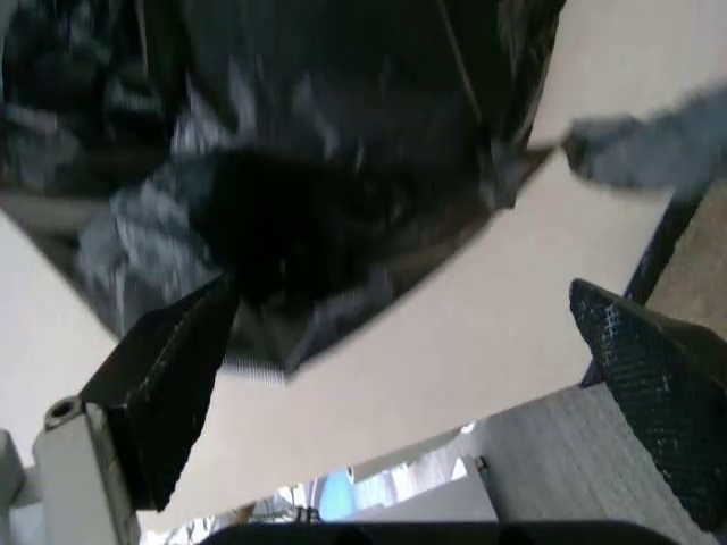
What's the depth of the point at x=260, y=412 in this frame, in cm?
50.2 cm

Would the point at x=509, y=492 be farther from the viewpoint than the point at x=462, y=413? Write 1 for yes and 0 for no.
1

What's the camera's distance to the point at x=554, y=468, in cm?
93.8 cm

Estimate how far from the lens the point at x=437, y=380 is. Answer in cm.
58.1 cm

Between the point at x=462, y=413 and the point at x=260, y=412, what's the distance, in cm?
36.1 cm

